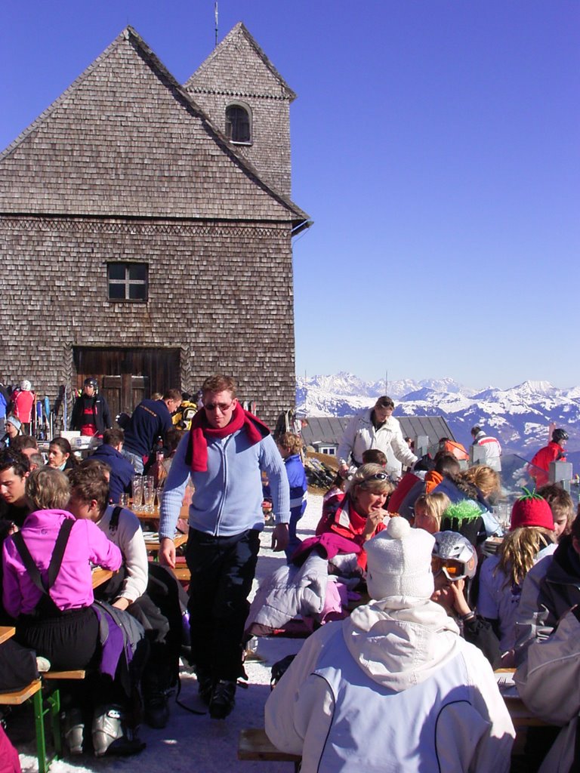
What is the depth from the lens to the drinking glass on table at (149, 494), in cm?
722.7
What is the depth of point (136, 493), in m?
7.180
